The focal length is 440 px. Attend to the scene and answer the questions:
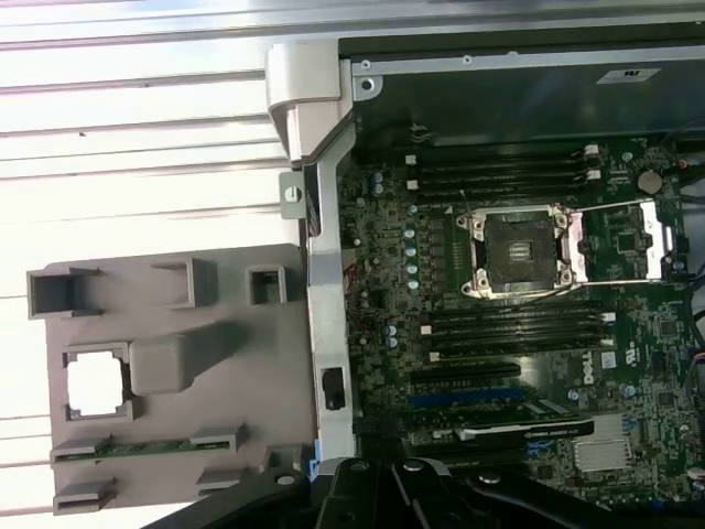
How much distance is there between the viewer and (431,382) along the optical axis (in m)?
0.354

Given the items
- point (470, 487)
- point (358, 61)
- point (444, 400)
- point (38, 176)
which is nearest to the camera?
point (470, 487)

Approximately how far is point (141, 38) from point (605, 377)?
1.618 ft

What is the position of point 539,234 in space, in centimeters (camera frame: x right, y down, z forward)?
(15.5, -3.0, 36.0)

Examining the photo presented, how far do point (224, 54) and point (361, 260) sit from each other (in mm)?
218

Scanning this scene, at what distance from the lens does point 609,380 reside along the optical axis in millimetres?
360

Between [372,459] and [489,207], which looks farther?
[489,207]

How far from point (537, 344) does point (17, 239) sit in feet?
1.470

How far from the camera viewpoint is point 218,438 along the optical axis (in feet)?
1.112

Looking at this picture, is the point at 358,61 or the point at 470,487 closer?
the point at 470,487

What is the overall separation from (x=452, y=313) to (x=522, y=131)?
15.5cm

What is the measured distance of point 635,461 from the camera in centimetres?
35.7

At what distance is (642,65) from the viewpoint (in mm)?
230

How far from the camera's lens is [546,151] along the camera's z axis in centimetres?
36.4

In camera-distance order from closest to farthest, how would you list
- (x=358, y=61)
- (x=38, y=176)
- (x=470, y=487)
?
(x=470, y=487)
(x=358, y=61)
(x=38, y=176)

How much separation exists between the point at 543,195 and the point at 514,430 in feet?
0.630

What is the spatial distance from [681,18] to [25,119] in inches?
22.94

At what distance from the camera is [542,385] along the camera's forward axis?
35.8cm

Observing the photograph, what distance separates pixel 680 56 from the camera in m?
0.219

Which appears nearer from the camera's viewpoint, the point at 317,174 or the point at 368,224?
the point at 317,174

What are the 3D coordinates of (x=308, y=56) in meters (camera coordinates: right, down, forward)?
(-0.021, -0.103, 0.209)

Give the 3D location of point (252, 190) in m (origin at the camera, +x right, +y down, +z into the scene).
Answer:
(-0.086, -0.069, 0.375)

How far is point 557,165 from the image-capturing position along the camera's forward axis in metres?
0.363
